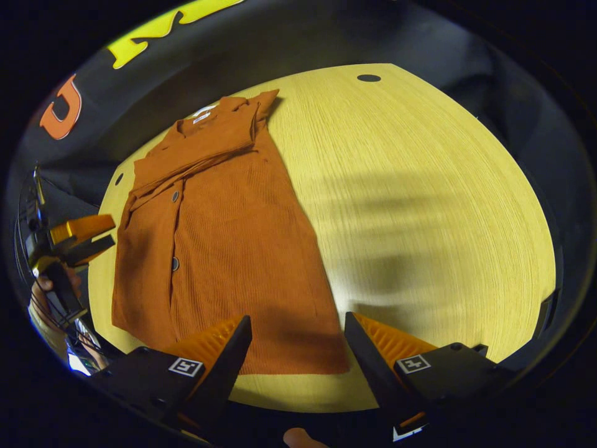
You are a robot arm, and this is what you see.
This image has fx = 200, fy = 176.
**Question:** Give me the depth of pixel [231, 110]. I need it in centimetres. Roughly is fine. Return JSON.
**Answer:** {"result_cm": 36}

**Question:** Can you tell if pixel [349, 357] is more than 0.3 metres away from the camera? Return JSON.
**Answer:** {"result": false}

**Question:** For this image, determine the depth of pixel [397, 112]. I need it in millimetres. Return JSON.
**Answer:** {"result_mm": 257}

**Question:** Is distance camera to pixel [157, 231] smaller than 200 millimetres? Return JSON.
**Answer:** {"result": false}

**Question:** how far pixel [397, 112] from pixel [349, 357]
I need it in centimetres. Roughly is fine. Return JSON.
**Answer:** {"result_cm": 39}

